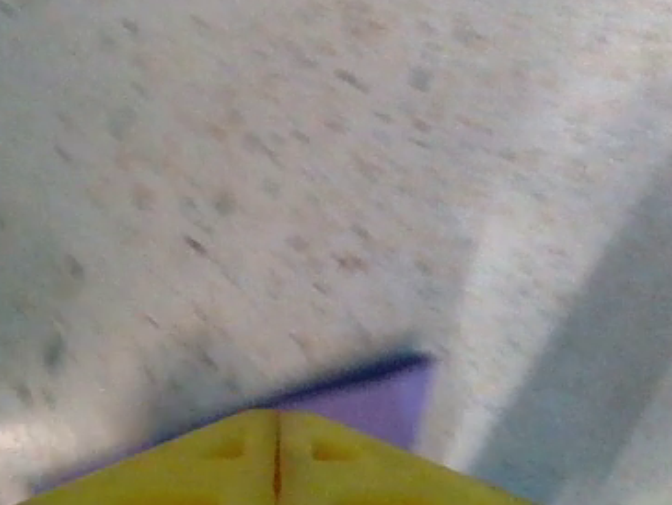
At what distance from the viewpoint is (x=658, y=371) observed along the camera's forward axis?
0.333 m

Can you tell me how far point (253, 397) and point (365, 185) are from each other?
1.78 inches

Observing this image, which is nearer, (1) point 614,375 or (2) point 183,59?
(2) point 183,59

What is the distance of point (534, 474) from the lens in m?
0.258

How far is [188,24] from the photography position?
9.8 centimetres

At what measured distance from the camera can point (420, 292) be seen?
0.167 m

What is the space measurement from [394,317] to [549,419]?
0.114 m

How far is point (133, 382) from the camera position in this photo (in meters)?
0.113

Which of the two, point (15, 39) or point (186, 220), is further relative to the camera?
point (186, 220)

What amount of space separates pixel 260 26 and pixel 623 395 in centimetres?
25.1

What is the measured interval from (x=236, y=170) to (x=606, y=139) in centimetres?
14.0

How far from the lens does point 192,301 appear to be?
0.381 ft

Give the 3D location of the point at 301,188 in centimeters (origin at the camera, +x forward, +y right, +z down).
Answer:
(12.6, -0.6, -1.1)

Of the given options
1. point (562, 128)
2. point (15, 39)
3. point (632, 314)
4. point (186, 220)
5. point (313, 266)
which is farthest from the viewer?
point (632, 314)

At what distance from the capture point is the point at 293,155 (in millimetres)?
122

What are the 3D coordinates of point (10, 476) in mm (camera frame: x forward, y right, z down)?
(101, -47, 32)

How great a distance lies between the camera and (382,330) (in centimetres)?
16.0

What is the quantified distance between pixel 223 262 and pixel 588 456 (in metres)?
0.226

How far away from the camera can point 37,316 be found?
3.78 inches

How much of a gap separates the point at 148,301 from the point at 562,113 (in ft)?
0.415

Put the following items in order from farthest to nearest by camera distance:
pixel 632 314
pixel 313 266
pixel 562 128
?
pixel 632 314, pixel 562 128, pixel 313 266

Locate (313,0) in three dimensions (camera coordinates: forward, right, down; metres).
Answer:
(0.114, -0.004, -0.041)

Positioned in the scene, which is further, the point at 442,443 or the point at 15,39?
the point at 442,443
